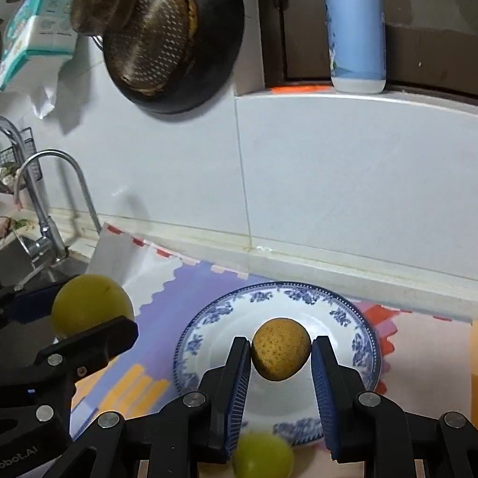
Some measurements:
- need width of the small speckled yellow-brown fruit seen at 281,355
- Roughly 2.8 cm
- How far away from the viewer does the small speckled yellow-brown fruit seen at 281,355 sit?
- Roughly 11.4 cm
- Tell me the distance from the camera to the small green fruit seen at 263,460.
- Roughly 16.8 cm
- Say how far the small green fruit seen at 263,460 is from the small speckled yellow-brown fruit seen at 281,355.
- Roughly 11.3 cm
